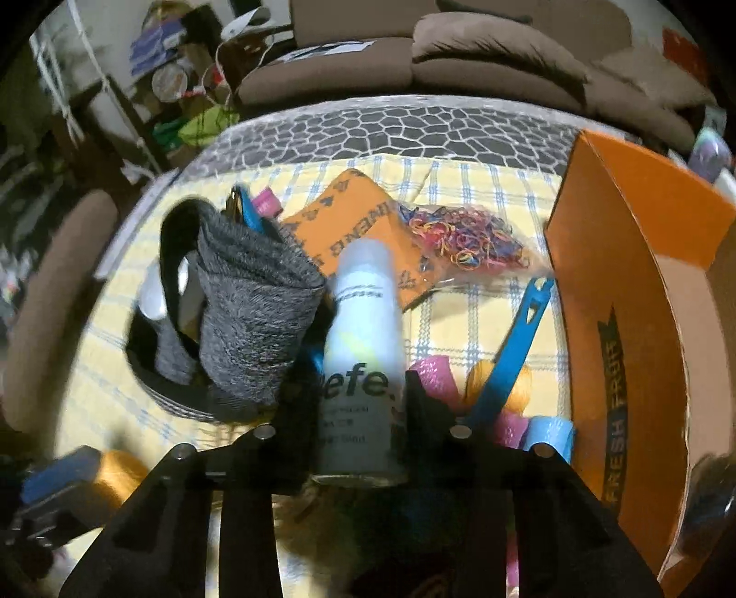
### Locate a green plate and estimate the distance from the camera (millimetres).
This image doesn't seem to have a green plate in it.

